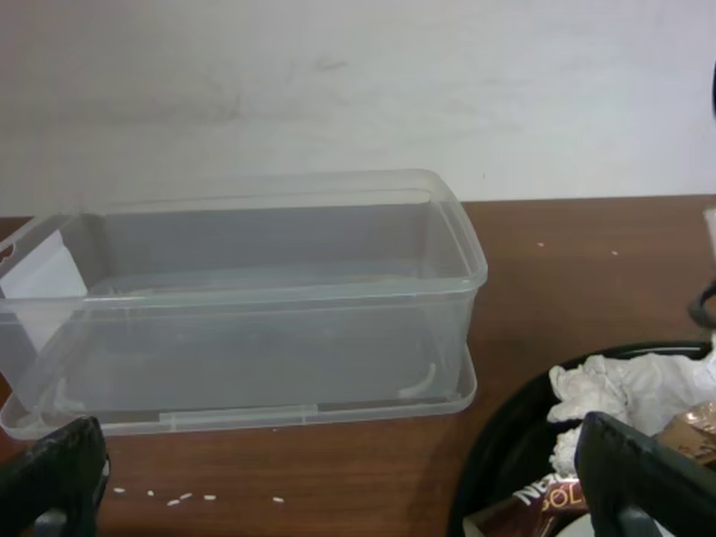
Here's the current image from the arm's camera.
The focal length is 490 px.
the spot at (688, 261) depth value: 18.9 in
depth of the spot at (472, 121): 22.6 in
the spot at (203, 352) depth estimate: 11.4 in
the spot at (188, 228) or the spot at (206, 457) farther away: the spot at (188, 228)
3D dist the spot at (85, 458) to the spot at (203, 352): 8.2 in
the spot at (69, 449) depth value: 3.2 in
camera-to-spot at (85, 458) distance: 3.4 in
distance the spot at (206, 457) to the spot at (69, 449): 9.3 in
